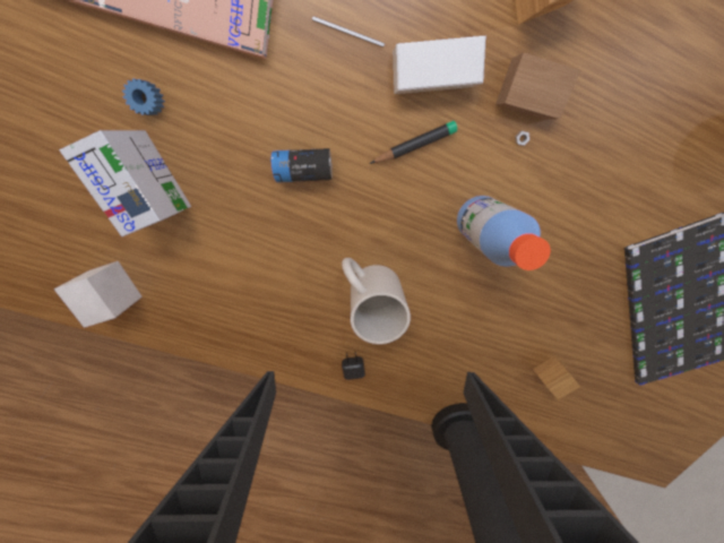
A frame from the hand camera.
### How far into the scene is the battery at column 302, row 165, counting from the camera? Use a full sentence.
The battery at column 302, row 165 lies at roughly 337 mm from the camera.

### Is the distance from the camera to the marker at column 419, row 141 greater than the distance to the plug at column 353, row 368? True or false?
False

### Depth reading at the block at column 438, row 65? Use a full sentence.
The distance from the camera to the block at column 438, row 65 is 305 mm.

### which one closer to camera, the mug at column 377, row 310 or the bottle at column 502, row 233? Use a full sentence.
For the mug at column 377, row 310 versus the bottle at column 502, row 233, closer to the camera is the bottle.

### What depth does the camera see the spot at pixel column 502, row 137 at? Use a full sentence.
The distance between the lens and the spot at pixel column 502, row 137 is 363 mm.

